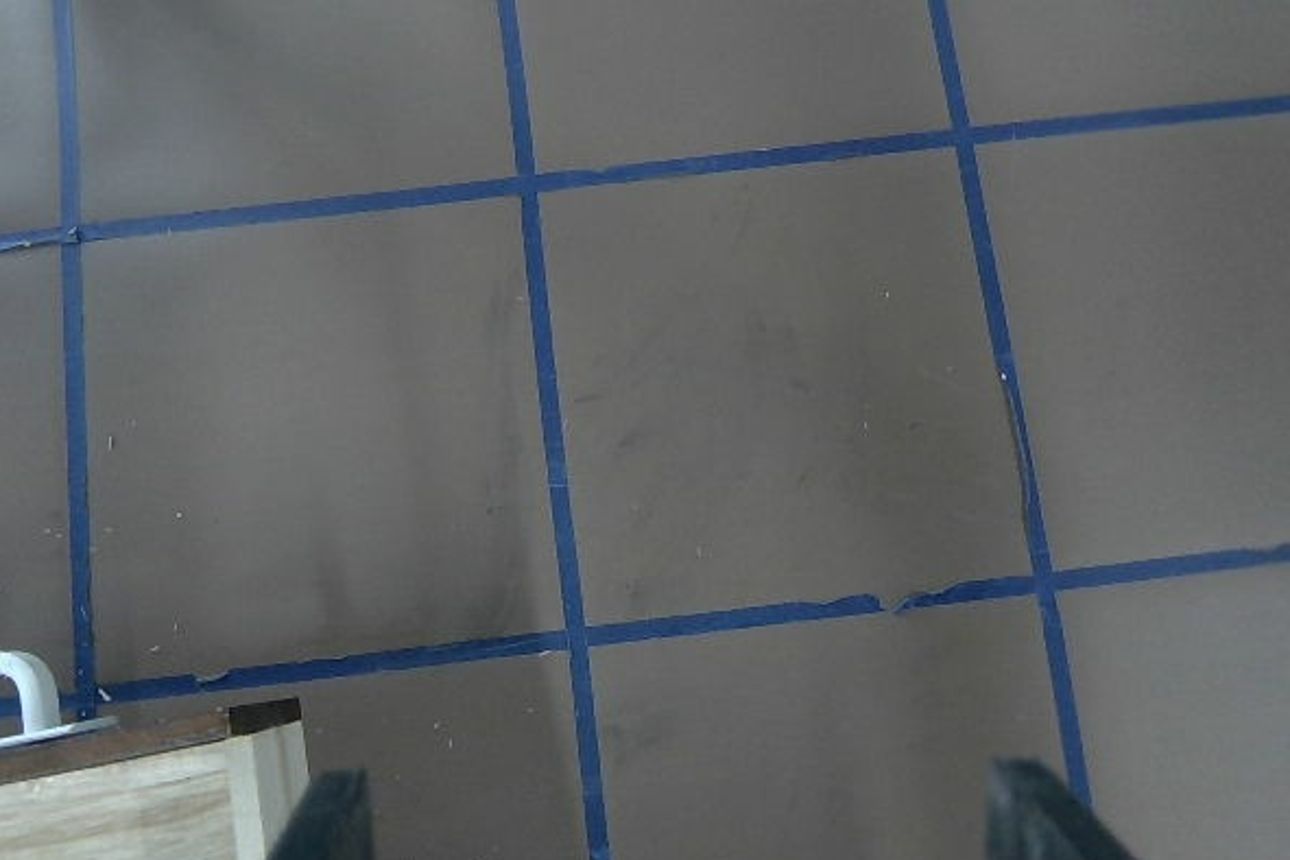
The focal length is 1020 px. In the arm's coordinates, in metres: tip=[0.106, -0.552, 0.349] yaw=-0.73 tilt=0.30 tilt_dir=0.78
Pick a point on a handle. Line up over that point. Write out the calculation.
Handle: pixel (31, 675)
Where the gripper would land: (617, 678)
Offset right in the picture ≈ -0.207 m
Offset up in the picture ≈ 0.012 m
Picture right, in the arm's axes = (cos(yaw), sin(yaw)) = (cos(-0.73), sin(-0.73)) = (0.745, -0.667)
Picture up, in the arm's axes = (-sin(yaw), cos(yaw)) = (0.667, 0.745)
Move = offset right × picture right + offset up × picture up = -0.207 × (0.745, -0.667) + 0.012 × (0.667, 0.745) = (-0.146, 0.147) m
Goal = tip + move = (0.106, -0.552) + (-0.146, 0.147) = (-0.040, -0.405) m
Distance to move = √((-0.146)² + 0.147²) = 0.207 m
Lined up before moving (within 0.02 m)? 0.207 ≥ 0.02, so no
